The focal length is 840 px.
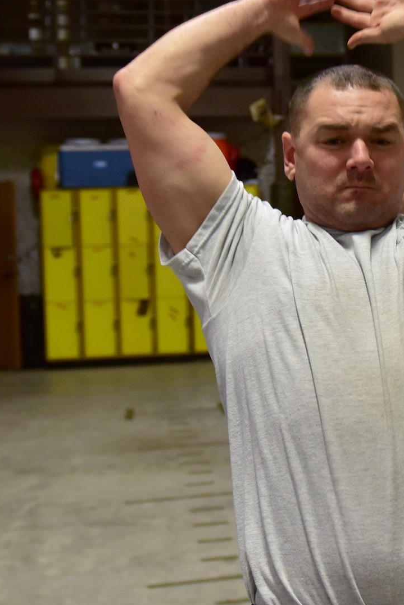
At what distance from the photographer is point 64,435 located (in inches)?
228

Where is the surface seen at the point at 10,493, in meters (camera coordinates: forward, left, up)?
(4.54, 1.01, -1.00)

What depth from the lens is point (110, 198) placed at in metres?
8.63

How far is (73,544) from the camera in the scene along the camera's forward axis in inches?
148

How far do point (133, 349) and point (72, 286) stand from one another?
3.01 ft

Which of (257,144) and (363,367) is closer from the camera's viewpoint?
(363,367)

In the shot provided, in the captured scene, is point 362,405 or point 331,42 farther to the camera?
point 331,42

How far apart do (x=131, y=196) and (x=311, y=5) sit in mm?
7366

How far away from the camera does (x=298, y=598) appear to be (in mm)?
1093

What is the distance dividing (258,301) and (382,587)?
0.40 metres

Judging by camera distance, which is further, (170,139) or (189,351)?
(189,351)

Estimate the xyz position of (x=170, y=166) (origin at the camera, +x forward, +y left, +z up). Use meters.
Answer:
(1.15, 0.04, 0.19)

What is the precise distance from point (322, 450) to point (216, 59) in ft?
1.86

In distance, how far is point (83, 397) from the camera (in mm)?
7159

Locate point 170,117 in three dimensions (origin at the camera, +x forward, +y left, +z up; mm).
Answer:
(1146, 44, 257)

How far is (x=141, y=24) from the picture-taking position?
8.50 m

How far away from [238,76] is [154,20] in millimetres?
1368

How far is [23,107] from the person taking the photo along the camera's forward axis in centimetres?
832

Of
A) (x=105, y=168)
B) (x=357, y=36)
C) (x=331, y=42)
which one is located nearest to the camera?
(x=357, y=36)

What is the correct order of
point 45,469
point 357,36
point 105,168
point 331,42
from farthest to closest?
point 331,42
point 105,168
point 45,469
point 357,36

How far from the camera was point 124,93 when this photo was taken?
45.4 inches

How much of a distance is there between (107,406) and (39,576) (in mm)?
3327

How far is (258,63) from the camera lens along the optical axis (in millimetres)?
10147
